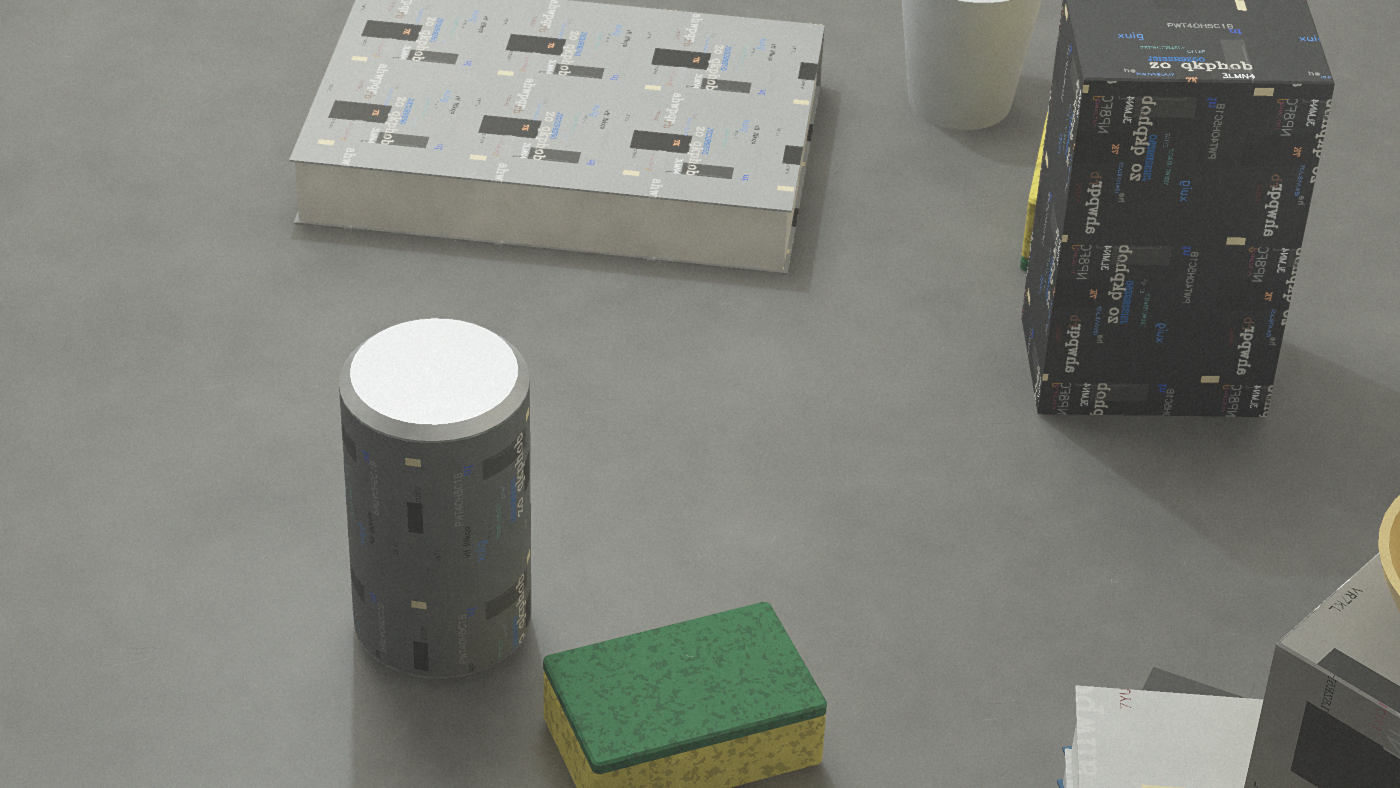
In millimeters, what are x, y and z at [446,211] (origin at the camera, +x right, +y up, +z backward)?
(-110, 79, -1258)

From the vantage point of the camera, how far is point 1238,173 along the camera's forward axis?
3.646 feet

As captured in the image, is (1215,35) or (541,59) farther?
(541,59)

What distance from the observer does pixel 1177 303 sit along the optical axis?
1.151m

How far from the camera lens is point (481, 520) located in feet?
3.320

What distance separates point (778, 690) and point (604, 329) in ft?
0.826

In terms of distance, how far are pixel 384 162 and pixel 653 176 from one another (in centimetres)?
11.6

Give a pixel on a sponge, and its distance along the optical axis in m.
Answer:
(686,705), 1.010 m

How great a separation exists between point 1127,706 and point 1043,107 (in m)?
0.462

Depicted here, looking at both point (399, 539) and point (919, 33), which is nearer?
point (399, 539)

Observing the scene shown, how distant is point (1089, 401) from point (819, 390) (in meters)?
0.110

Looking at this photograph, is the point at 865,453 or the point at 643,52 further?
the point at 643,52

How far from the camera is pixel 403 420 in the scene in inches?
38.73

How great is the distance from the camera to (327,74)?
4.269 feet

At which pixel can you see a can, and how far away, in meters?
(438,496), 0.998 meters

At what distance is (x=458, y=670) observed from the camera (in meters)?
1.053

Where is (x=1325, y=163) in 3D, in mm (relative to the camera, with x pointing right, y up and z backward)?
(288, 106, -1333)

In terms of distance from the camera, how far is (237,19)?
1397 mm

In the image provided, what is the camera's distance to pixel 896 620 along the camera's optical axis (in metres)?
1.092
